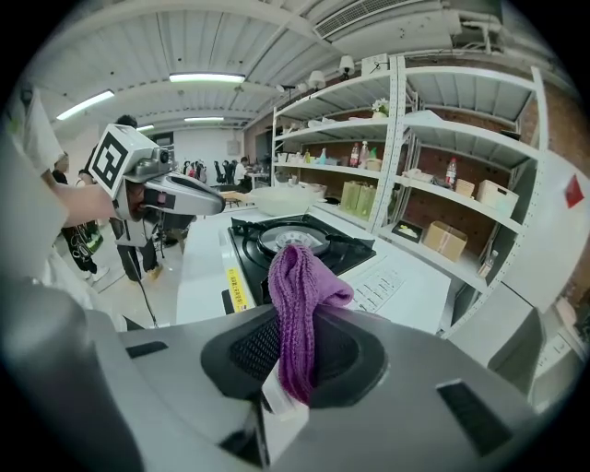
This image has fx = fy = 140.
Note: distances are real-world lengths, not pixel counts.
What distance separates pixel (320,185) from pixel (277,219)?
Answer: roughly 186 cm
What's the z-distance of pixel (340,142) from the camera?
Answer: roughly 176 cm
How far does the camera sit from pixel (408,267)?
Answer: roughly 33 cm
Now find how far pixel (245,159) is from pixel (408,267).
Answer: roughly 439 cm
Need depth of pixel (254,120) from the camera.
Answer: roughly 394 cm
hey which is further back, pixel (277,219) or pixel (267,182)
Answer: pixel (267,182)
how far away is pixel (245,159) from the camera in this shot
Answer: roughly 361 cm
Checking: how far is pixel (267,182) from pixel (254,120)?
Answer: roughly 294 cm
